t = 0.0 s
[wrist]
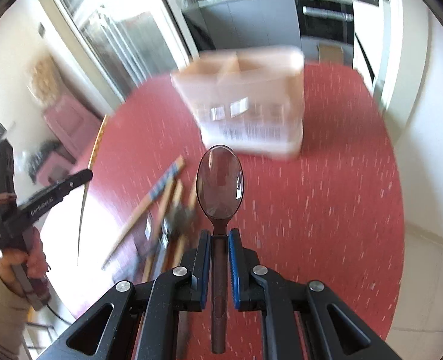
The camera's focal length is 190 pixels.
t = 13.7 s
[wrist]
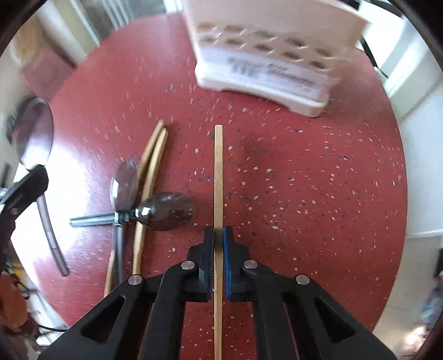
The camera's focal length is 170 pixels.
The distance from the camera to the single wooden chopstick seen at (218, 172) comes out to 5 in.
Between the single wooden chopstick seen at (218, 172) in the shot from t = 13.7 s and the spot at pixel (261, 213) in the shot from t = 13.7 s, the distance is 2 in.
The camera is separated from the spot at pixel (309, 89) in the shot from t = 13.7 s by 5 in.
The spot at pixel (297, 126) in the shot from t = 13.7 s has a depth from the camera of 6 in.
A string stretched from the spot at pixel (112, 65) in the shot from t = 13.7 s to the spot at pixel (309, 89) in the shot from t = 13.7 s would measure 14 in.
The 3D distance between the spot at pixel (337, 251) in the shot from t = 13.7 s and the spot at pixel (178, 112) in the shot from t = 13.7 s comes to 8 in.
